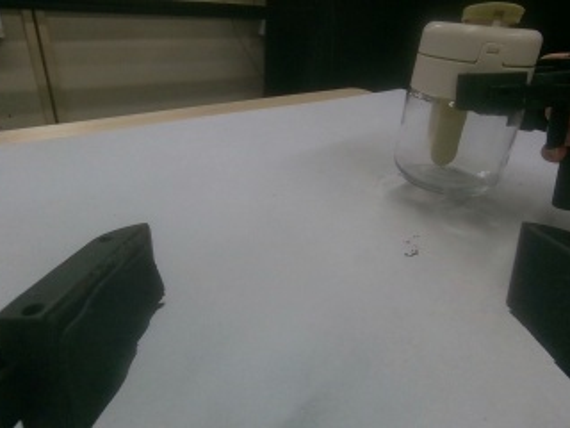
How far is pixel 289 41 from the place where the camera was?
1625 mm

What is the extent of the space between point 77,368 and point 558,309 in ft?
0.289

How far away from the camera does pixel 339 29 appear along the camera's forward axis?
4.630 ft

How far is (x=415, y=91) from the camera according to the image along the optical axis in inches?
11.19

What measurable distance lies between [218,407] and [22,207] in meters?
0.204

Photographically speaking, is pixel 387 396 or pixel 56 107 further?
pixel 56 107

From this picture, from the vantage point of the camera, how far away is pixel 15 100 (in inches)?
50.01

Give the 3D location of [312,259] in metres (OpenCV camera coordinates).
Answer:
(0.018, 0.029, 0.249)

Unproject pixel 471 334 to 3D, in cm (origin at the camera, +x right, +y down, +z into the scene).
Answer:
(10.1, 6.5, 20.7)

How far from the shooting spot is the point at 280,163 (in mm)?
369

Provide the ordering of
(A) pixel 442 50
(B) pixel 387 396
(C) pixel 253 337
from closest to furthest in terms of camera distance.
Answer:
1. (B) pixel 387 396
2. (C) pixel 253 337
3. (A) pixel 442 50

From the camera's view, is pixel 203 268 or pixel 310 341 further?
pixel 203 268

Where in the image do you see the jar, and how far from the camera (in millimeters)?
[446,131], 272 millimeters

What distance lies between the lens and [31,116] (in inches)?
52.06

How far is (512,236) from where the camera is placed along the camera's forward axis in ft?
0.975

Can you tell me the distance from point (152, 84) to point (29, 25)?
44.0 cm

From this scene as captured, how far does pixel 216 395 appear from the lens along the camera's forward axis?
0.164 m

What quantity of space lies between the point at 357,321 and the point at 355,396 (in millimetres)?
44
